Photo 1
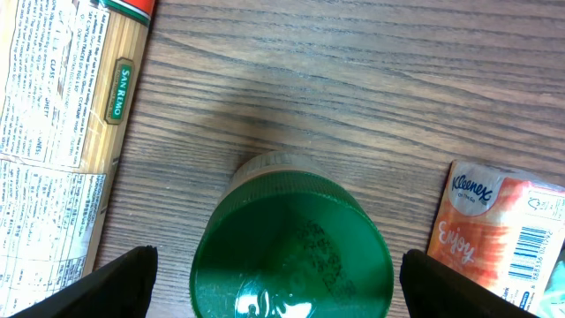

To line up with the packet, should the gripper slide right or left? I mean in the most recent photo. Right.
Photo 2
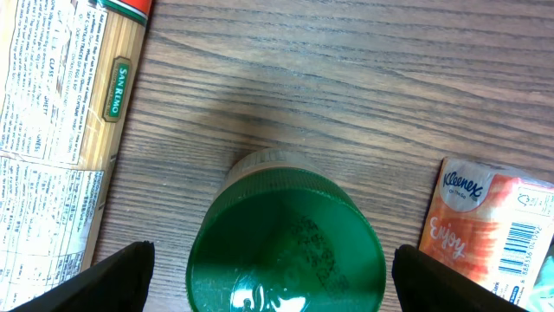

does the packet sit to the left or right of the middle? Right.
